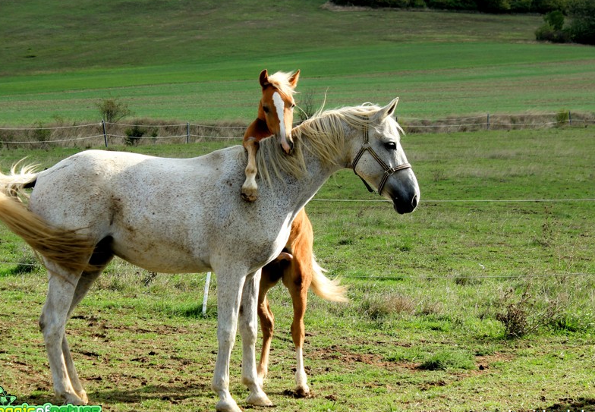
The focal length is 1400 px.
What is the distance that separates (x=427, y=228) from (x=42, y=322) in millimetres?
20031

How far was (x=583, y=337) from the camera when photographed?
623 inches

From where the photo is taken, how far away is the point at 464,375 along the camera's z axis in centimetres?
1349

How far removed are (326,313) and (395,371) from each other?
427cm

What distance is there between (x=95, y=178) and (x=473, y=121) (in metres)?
61.7

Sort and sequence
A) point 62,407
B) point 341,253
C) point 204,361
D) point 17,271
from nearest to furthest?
point 62,407 → point 204,361 → point 17,271 → point 341,253

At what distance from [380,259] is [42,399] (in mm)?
14260

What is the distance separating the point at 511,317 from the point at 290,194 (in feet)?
16.6

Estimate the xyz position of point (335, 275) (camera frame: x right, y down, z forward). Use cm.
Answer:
(62, 115, 2299)

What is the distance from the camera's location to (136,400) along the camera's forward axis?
1184cm

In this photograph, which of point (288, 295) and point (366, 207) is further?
point (366, 207)

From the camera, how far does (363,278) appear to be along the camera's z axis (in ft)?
73.9

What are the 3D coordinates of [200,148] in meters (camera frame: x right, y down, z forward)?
(-3.85, -2.30, 55.59)

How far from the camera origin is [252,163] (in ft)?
37.8

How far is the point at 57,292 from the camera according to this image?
1149 cm

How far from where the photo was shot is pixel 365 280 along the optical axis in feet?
72.5

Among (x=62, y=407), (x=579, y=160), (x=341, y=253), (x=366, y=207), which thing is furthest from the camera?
(x=579, y=160)

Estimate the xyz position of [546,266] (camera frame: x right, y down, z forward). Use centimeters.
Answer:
(424, 104, 2389)

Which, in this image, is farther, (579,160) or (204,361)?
(579,160)

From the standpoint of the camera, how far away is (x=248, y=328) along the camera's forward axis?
12.4 metres

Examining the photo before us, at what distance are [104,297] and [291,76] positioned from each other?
7.00m

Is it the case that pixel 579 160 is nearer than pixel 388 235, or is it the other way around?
pixel 388 235

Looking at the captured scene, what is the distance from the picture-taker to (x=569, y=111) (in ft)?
239
